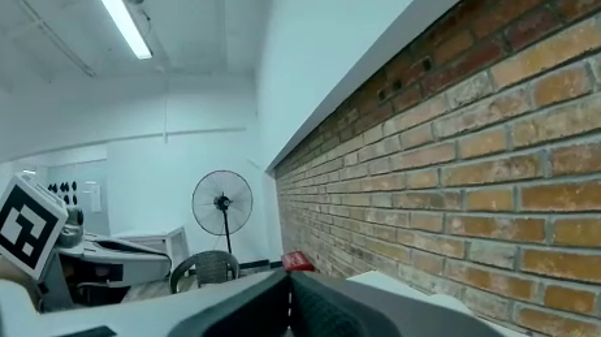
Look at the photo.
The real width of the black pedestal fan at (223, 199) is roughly 72.2 centimetres.
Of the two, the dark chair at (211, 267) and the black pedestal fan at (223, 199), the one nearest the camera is the dark chair.
